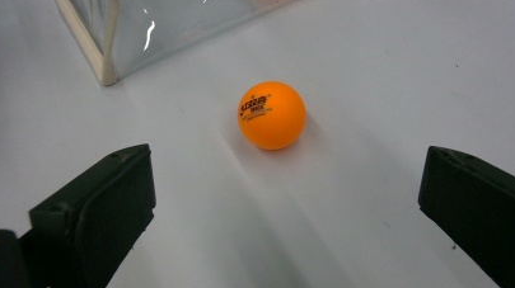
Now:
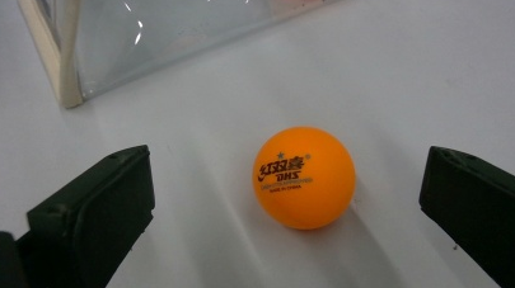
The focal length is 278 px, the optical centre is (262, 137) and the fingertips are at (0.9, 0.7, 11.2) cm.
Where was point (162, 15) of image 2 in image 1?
[169, 16]
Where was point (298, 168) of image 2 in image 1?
[263, 102]
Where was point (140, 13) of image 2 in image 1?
[153, 15]
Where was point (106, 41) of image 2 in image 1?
[129, 37]
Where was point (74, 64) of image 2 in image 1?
[113, 51]
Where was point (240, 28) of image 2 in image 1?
[229, 22]
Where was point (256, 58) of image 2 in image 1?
[241, 44]
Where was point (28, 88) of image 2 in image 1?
[76, 73]
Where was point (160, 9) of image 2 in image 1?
[168, 11]
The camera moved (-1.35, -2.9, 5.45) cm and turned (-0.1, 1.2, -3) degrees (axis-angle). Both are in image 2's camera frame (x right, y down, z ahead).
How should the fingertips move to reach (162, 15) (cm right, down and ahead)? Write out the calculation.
In image 1: (169, 16)
Lens distortion: small
Without the rotation = (169, 16) rotated by (0.1, -1.2, 3) degrees = (169, 10)
Shift in x = 169 - 162 = 7 px, too small to triangulate
Depth by eye ≈ 18.3 cm
Right of the camera = (x - centre x) * depth / focal length = (162 - 262) * 18.3 / 278 = -6.6 cm
Down from the camera = (y - centre y) * depth / focal length = (15 - 137) * 18.3 / 278 = -8.0 cm
From the fingertips = (right, down, depth) - fingertips = (-6.6, -8.0, 18.3) - (0.9, 0.7, 11.2) = (-7.5, -8.7, 7.1) cm
If I closed now, would that point be between the fingertips? no
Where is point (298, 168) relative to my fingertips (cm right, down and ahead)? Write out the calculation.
In image 1: (263, 102)
Lens distortion: small
Without the rotation = (263, 102) rotated by (0.1, -1.2, 3) degrees = (259, 101)
Shift in y = 101 - 168 = -67 px
Pixels from centre = 101 - 137 = -36 px
Depth = (focal length * move down - pixels from centre * move ahead) / shift = (278 * (-2.9) - (-36) * 5.45) / (-67) = (-806.2 - (-196.2)) / (-67) = -610 / (-67) = 9.1 cm
Right of the camera = (x - centre x) * depth / focal length = (298 - 262) * 9.1 / 278 = 1.2 cm
Down from the camera = (y - centre y) * depth / focal length = (168 - 137) * 9.1 / 278 = 1.0 cm
From the fingertips = (right, down, depth) - fingertips = (1.2, 1.0, 9.1) - (0.9, 0.7, 11.2) = (0.3, 0.3, -2.1) cm
If I closed now, would that point be between the fingertips? yes
